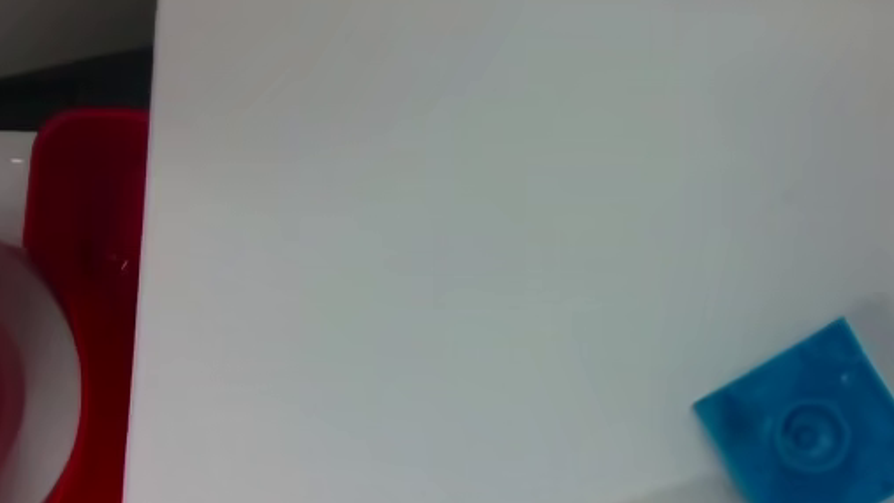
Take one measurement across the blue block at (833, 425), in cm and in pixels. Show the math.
True size ~ 3.1 cm
Edges: (736, 483), (889, 393)
Apparent size = sqrt((889 - 736)**2 + (483 - 393)**2) = 178 px
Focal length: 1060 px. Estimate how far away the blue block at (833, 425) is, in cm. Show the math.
Distance = focal length * true size / apparent size = 1060 * 3.1 / 178 = 18.5 cm
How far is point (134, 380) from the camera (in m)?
0.206
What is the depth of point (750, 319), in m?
0.200
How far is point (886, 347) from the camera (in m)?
0.198
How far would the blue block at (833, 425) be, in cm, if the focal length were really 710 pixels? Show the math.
Distance = focal length * true size / apparent size = 710 * 3.1 / 178 = 12.4 cm
